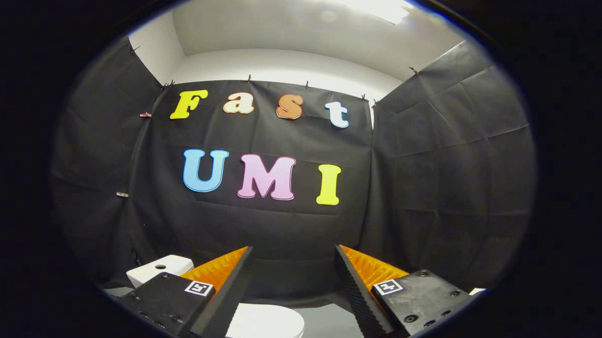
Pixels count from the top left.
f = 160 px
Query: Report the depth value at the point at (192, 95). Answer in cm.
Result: 102.4 cm, roughly.
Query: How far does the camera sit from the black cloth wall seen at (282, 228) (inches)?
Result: The black cloth wall seen at (282, 228) sits about 40.1 in away.
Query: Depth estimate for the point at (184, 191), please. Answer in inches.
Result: Somewhere near 35.5 in.
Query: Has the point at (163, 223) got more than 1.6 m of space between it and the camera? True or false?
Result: false
